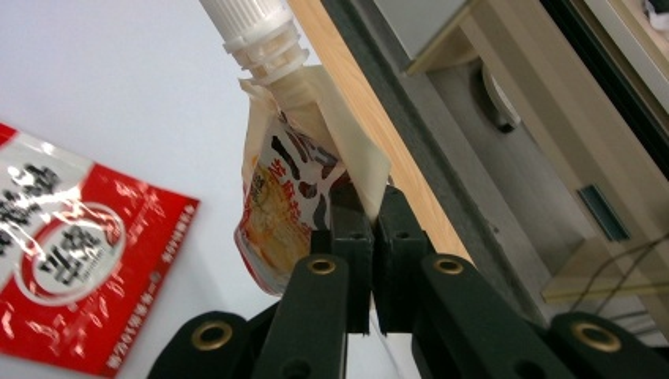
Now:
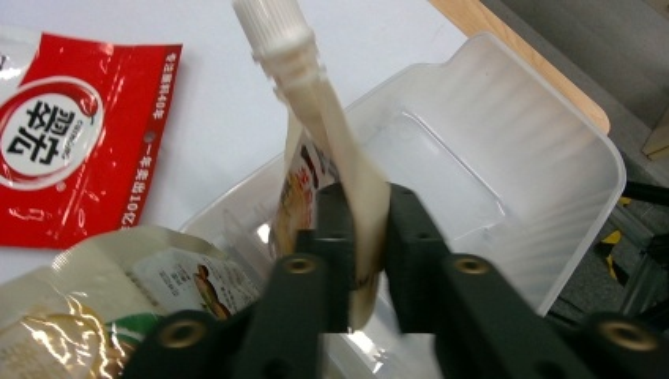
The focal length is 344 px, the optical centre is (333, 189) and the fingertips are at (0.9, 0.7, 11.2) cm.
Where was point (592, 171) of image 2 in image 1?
out of view
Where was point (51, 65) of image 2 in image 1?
[93, 192]
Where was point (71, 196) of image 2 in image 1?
[78, 317]
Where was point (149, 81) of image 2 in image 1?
[166, 224]
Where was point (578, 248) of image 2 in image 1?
out of view
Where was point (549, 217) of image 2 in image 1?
out of view
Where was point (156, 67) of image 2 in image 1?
[175, 213]
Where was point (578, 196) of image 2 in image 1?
out of view
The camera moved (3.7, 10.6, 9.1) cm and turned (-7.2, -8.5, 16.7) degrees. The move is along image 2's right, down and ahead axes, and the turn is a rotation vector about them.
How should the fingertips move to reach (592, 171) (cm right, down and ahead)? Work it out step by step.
Same point in image 1: out of view, so can't triangulate
Depth by eye ≈ 21.3 cm
Right of the camera ≈ 16.2 cm
Down from the camera ≈ -1.1 cm
Offset = (right, down, depth) − fingertips = (16.2, -1.1, 21.3) − (0.9, 0.7, 11.2) = (15.3, -1.8, 10.1) cm
Between the fingers? no
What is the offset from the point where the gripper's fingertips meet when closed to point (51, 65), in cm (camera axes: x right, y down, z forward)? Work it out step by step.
Same point in image 1: (93, 192)
Lens distortion: small
With the camera's turn undone = (93, 192) rotated by (7.2, 8.5, -16.7) degrees = (166, 207)
Shift in y = 207 − 65 = 142 px
Pixels from centre = 207 − 189 = 18 px
Depth = (focal length × move down − pixels from centre × move ahead) / shift = (344 × 10.6 − 18 × 9.1) / 142 = (3646.4 − 163.8) / 142 = 3482.6 / 142 = 24.5 cm
Right of the camera ≈ -20.3 cm
Down from the camera ≈ -8.9 cm
Offset = (right, down, depth) − fingertips = (-20.3, -8.9, 24.5) − (0.9, 0.7, 11.2) = (-21.2, -9.6, 13.3) cm
Between the fingers? no
